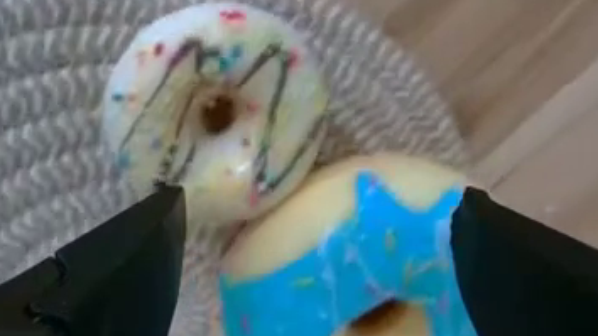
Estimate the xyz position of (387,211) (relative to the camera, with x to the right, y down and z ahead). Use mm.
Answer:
(19, 9, 120)

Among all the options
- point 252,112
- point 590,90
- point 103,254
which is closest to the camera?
point 103,254

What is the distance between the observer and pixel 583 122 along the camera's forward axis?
0.555 ft

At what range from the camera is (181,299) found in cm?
15.1

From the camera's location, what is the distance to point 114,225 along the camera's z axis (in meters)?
0.085

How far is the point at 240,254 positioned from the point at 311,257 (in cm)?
1.6

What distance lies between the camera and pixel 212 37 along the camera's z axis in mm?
105

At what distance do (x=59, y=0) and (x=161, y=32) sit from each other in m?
0.030

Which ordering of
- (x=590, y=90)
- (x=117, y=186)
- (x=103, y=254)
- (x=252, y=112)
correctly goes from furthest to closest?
(x=590, y=90) > (x=117, y=186) > (x=252, y=112) > (x=103, y=254)

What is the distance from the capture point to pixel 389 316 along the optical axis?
5.34 inches

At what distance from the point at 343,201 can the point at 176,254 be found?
0.039 metres

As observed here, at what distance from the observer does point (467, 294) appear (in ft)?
0.331

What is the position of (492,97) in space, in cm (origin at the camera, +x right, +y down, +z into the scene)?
(5.5, -2.1, 15.8)

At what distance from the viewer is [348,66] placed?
0.456ft

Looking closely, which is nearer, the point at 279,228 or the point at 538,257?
the point at 538,257

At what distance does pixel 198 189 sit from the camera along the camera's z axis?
0.370ft

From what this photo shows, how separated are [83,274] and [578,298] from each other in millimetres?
62

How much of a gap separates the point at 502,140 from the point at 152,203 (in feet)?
0.364

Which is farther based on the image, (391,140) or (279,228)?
(391,140)

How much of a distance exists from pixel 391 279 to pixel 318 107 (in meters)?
0.041

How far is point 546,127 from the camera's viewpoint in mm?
167

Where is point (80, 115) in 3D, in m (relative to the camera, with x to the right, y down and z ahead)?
(-0.052, -0.012, 0.126)
